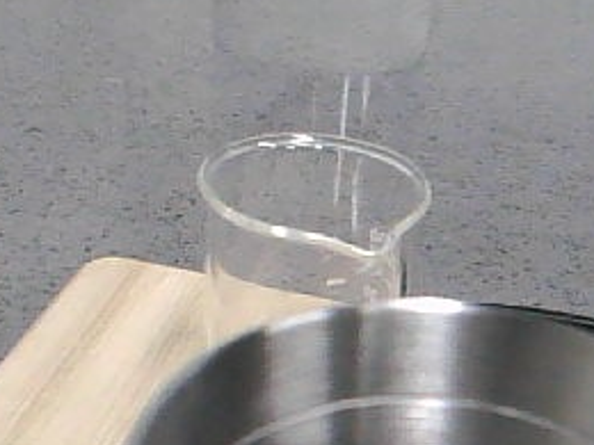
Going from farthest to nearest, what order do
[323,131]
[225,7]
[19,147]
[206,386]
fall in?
1. [225,7]
2. [323,131]
3. [19,147]
4. [206,386]

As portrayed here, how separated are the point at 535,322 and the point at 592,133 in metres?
0.380

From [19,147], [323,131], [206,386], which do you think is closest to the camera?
[206,386]

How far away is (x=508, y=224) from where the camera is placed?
1.315 feet

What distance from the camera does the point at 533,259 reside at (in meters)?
0.380

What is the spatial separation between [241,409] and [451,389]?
0.075 ft

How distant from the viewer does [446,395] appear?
12.2 cm

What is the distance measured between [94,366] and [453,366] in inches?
6.70

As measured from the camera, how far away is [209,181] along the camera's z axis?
0.775 ft

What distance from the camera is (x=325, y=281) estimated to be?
0.735 feet

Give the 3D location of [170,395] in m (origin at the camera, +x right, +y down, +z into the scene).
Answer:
(-0.013, 0.017, 0.112)

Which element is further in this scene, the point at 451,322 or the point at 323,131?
the point at 323,131

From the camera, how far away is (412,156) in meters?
0.446

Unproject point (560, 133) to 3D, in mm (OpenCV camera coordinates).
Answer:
(113, -38, 479)

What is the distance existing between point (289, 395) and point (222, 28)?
1.521ft

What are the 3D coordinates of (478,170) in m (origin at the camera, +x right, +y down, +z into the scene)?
(0.071, -0.021, 0.440)

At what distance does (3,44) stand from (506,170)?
0.239 metres

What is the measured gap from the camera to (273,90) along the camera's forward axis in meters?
0.500

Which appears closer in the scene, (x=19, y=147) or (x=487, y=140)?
(x=19, y=147)

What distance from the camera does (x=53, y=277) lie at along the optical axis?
349 mm

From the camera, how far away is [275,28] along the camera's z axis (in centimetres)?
57.5

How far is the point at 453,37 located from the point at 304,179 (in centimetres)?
34.4

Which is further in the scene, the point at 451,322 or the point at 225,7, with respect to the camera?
the point at 225,7
